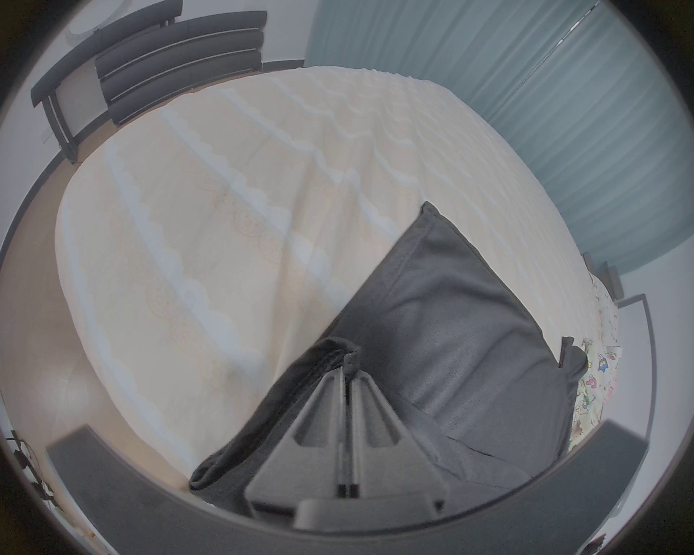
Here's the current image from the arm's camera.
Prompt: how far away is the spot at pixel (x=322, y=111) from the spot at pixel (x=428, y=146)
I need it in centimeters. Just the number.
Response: 16.7

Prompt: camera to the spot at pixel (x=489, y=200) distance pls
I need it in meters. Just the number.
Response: 0.248

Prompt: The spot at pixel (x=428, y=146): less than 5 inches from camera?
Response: no

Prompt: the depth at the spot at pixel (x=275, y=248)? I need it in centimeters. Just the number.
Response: 12.1

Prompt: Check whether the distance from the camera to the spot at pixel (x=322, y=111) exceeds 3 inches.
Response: yes

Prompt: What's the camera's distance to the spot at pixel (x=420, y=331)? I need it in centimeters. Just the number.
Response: 12.7

